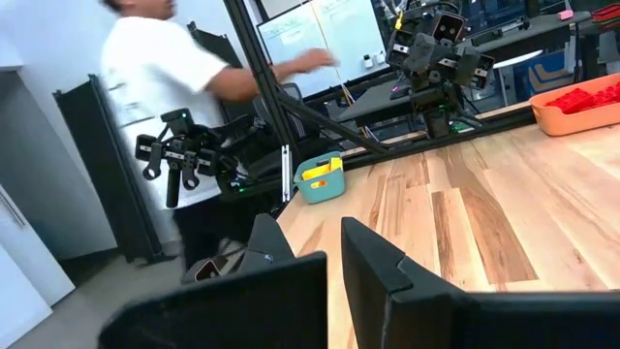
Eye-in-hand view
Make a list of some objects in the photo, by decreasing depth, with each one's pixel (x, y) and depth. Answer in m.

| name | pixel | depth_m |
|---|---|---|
| whiteboard | [349, 29] | 3.132 |
| yellow object | [334, 164] | 0.693 |
| teal plastic basket | [333, 185] | 0.648 |
| orange plastic tray | [551, 120] | 0.544 |
| red plastic piece | [578, 100] | 0.532 |

